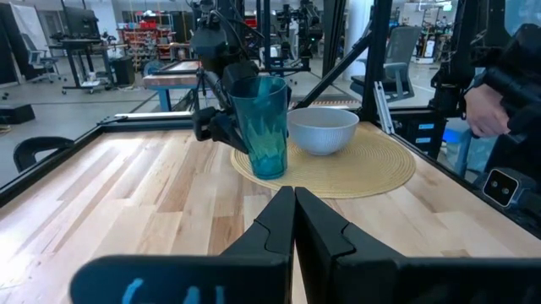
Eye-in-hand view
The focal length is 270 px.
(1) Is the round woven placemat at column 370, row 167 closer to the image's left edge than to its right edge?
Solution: No
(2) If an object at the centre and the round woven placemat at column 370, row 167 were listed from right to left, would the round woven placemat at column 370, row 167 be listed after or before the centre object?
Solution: Before
